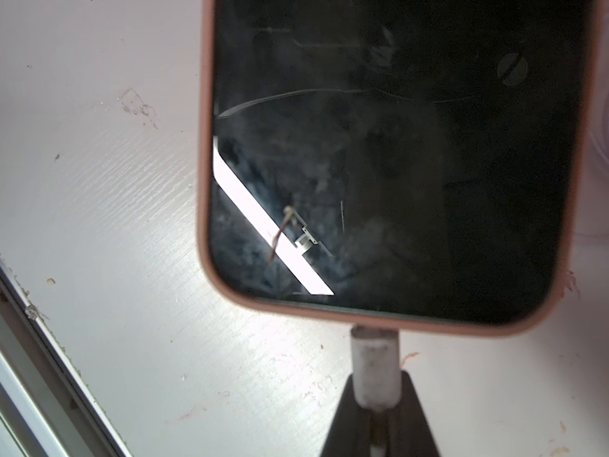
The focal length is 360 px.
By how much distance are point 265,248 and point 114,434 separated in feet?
0.652

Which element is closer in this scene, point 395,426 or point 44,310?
point 395,426

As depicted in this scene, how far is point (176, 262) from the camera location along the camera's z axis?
0.692 feet

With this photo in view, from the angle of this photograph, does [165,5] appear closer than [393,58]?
No

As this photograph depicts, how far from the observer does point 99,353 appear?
0.222 m

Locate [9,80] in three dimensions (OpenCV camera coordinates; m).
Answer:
(-0.157, -0.077, 0.224)

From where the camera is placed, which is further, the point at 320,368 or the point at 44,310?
the point at 44,310

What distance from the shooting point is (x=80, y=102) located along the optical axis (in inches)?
8.54

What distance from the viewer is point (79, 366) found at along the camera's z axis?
0.225m

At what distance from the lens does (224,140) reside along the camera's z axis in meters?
0.073

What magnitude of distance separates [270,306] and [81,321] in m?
0.186

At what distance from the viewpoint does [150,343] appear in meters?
0.216

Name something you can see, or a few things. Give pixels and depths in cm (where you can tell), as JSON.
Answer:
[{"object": "charging cable", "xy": [374, 361]}, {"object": "phone", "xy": [395, 98], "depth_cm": 6.3}]

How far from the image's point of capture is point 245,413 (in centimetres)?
20.8

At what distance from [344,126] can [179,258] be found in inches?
6.47

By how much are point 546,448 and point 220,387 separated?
175mm

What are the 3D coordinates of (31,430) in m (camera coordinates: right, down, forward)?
(-0.137, 0.096, 0.227)

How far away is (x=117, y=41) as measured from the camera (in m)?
0.211
